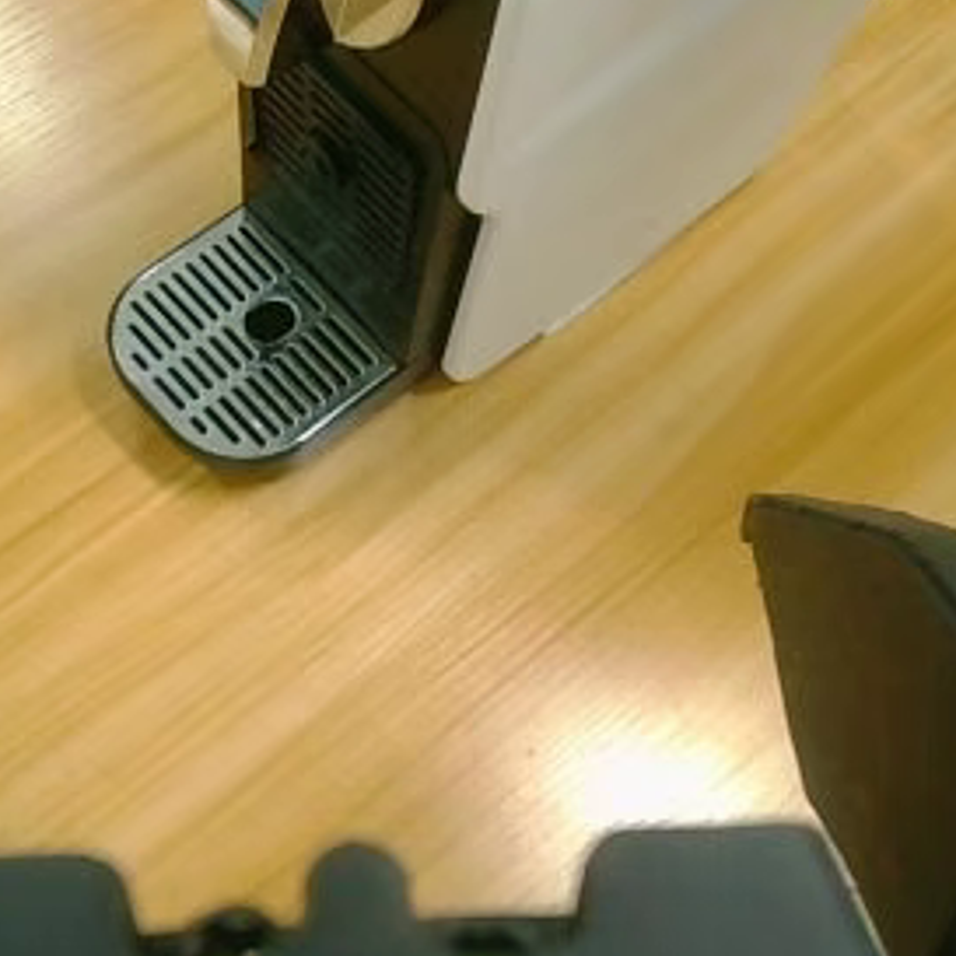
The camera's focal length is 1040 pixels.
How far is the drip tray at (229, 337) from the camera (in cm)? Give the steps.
Real size ≈ 8.3 cm
Edges: (155, 265), (321, 431)
Size in the image = √((321 − 155)² + (431 − 265)²) = 235 px
Depth = focal length × real size ÷ size in the image = 1040 × 8.3 ÷ 235 = 36.7 cm
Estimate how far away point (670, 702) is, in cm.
35.0
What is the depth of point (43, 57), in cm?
41.2
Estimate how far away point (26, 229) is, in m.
0.387
